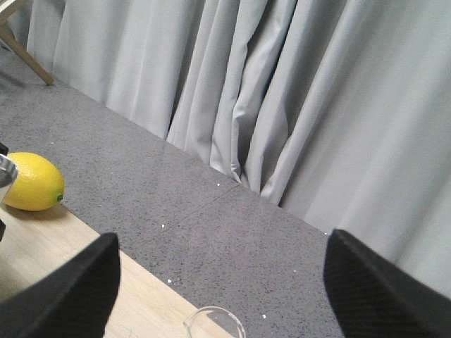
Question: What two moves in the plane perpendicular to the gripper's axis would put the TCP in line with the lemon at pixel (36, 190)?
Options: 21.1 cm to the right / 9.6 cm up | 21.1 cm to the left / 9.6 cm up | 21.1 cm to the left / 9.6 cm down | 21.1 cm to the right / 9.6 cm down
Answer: 21.1 cm to the left / 9.6 cm down

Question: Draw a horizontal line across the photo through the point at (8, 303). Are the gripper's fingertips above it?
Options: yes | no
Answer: yes

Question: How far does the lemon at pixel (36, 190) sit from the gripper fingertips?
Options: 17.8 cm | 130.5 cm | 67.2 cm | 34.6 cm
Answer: 34.6 cm

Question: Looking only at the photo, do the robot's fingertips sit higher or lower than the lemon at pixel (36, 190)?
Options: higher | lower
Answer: lower

